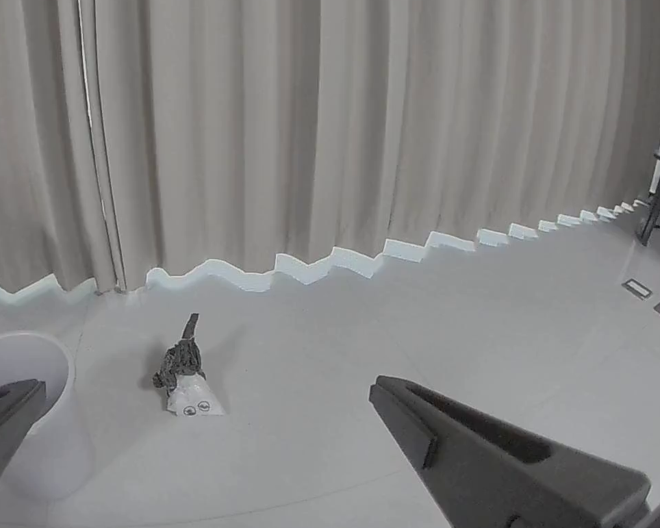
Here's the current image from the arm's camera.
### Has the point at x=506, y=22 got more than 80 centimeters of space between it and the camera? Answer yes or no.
Yes.

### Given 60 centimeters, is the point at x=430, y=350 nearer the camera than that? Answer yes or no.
No.

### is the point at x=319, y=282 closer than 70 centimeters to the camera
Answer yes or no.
No.

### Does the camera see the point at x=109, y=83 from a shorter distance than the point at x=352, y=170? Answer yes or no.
Yes.

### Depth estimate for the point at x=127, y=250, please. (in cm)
85.6

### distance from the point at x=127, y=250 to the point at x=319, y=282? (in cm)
59.7

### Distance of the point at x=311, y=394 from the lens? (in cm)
77.2

